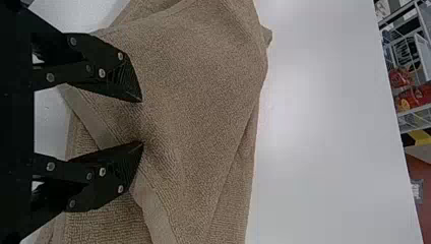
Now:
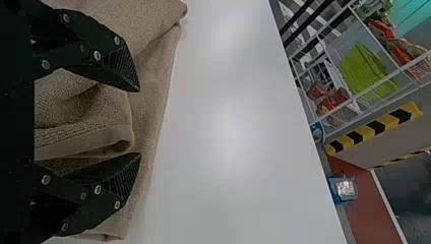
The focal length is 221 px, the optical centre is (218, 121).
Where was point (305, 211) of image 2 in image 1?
out of view
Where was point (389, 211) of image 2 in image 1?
out of view
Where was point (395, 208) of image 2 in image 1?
out of view
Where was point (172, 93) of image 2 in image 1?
[254, 191]
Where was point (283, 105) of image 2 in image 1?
[382, 166]
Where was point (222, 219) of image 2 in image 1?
out of view
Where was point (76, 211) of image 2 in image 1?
on the gripper
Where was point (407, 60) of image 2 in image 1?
out of view
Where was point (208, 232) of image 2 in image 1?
out of view
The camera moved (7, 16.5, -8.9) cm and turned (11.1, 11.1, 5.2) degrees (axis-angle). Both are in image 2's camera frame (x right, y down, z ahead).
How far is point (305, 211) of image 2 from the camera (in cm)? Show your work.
Same point in image 1: out of view, so can't triangulate
Depth by eye ≈ 34.9 cm
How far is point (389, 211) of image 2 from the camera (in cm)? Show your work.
Same point in image 1: out of view, so can't triangulate
Depth by eye ≈ 231.3 cm
